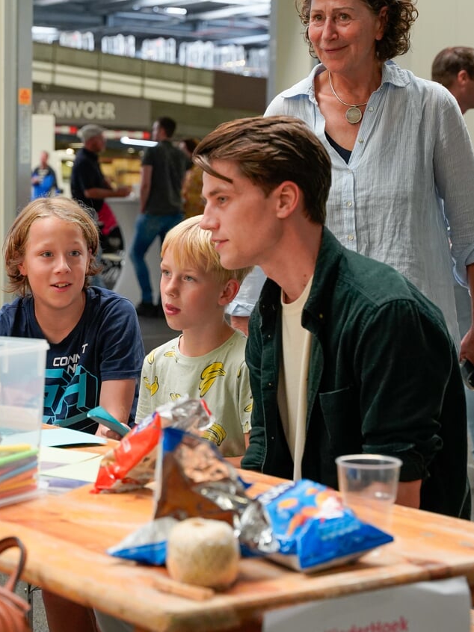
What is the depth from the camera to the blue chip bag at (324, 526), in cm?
144.0
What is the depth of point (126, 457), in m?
1.87
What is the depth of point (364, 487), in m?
1.57
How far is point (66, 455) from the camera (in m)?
2.20
